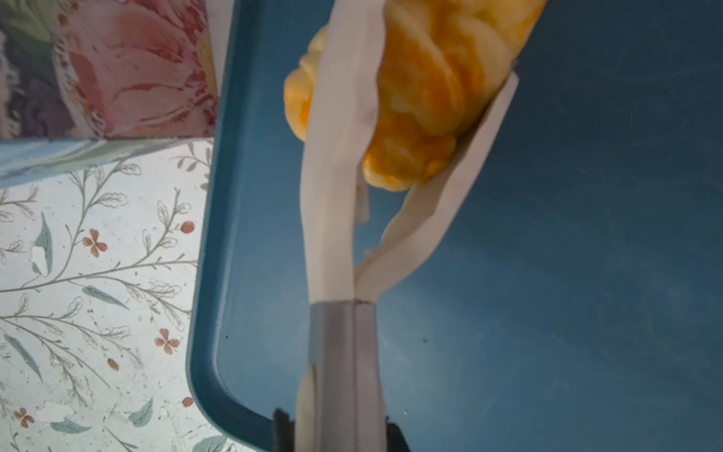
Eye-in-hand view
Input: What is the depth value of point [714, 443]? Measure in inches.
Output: 6.0 inches from the camera.
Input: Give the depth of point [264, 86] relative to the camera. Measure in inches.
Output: 5.8 inches from the camera.
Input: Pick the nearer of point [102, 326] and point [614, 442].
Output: Point [614, 442] sits closer.
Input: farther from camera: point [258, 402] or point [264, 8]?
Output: Probably point [258, 402].
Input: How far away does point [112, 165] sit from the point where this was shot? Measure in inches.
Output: Depth: 6.9 inches.
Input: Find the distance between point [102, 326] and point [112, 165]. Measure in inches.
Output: About 3.5 inches, straight-line.
